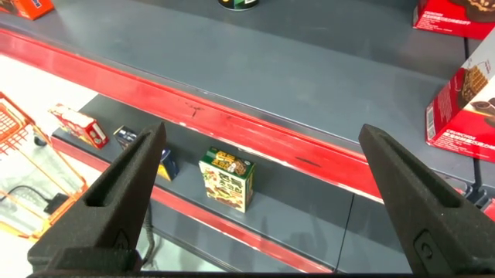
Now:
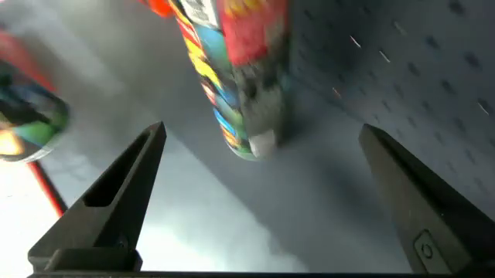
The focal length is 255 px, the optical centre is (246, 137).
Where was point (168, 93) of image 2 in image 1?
out of view
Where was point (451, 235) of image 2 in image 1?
on the gripper
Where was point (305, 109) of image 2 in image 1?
out of view
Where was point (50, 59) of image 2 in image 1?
out of view
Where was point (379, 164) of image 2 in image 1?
on the gripper
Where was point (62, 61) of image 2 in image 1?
out of view
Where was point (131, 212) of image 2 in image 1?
on the gripper
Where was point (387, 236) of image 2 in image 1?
[330, 15]
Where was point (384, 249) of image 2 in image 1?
[331, 19]
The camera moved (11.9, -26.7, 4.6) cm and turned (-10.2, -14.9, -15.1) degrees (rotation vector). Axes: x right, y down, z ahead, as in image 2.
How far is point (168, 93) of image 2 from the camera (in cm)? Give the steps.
Same point in image 1: out of view, so can't triangulate
Depth by eye: about 32.0 cm
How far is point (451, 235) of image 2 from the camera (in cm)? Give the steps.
Same point in image 1: it moves with the camera, so can't triangulate
Depth by eye: about 6.7 cm
